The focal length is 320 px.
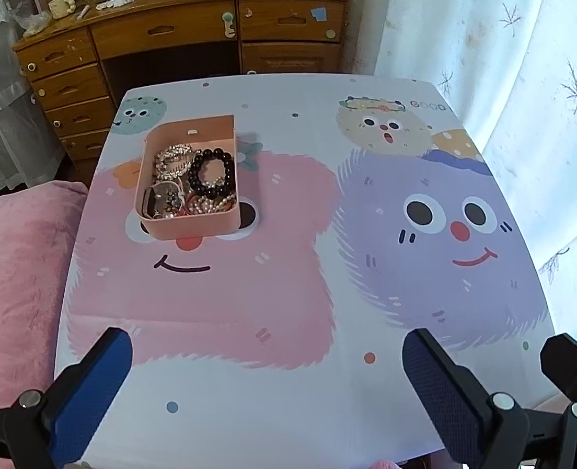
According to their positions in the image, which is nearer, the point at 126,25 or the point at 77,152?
the point at 126,25

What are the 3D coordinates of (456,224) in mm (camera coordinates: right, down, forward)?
(242, -16, 420)

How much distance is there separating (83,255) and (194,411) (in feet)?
0.82

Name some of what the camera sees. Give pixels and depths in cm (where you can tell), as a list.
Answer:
- black bead bracelet (211,171)
- wooden desk (187,22): 81.4 cm
- cartoon-printed table (296,304): 35.0 cm
- pink open box (190,220): 35.8 cm

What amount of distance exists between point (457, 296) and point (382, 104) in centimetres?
37.9

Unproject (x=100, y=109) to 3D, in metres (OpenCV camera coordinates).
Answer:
(-0.721, -0.494, 1.030)

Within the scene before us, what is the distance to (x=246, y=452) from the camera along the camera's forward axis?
10.43 inches

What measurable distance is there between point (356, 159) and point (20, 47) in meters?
1.21

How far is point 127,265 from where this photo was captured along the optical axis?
1.190ft

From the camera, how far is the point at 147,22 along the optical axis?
0.78 meters

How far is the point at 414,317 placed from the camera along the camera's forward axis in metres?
0.35

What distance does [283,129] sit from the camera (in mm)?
500

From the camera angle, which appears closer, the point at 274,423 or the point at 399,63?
the point at 274,423

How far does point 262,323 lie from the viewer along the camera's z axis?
33.7 centimetres

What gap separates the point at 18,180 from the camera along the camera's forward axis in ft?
3.60

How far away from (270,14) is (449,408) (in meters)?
1.05

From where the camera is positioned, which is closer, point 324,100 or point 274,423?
point 274,423

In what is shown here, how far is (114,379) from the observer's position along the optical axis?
0.09m
